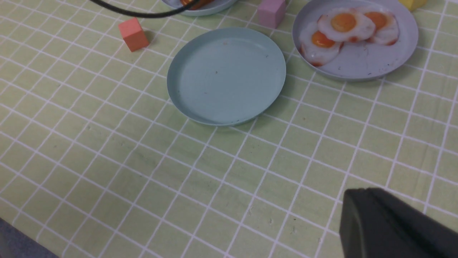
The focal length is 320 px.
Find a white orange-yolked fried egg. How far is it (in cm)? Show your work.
Position in the image: (345, 26)
Endpoints: (317, 23), (375, 25)
Apparent span = √((375 − 317)² + (25 − 23)²) = 58 px
Physical span ≈ 8.9 cm
Distance = focal length × physical span ÷ apparent span = 320 × 8.9 ÷ 58 = 49.1 cm
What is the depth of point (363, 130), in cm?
45.1
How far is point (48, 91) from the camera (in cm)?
56.5
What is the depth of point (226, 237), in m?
0.41
